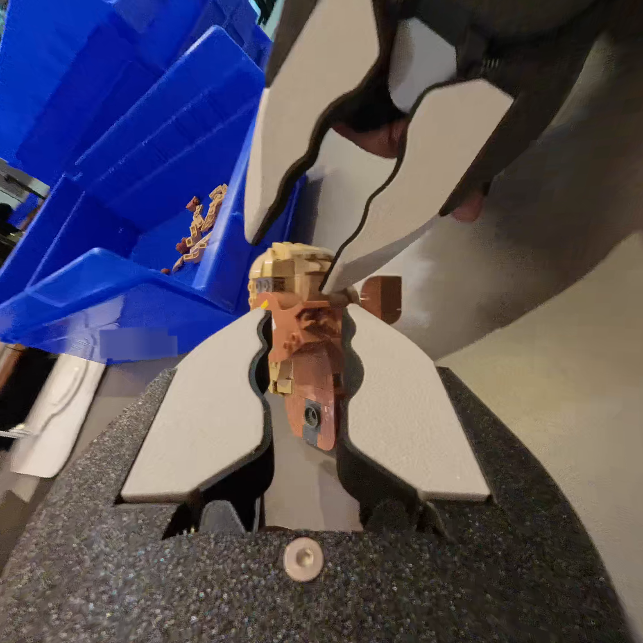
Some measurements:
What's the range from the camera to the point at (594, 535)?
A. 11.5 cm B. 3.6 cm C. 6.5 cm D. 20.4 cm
A
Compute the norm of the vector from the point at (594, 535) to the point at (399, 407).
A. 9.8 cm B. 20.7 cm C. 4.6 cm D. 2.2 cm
A
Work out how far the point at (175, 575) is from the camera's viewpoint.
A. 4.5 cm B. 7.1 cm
A
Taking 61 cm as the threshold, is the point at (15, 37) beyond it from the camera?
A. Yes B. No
B
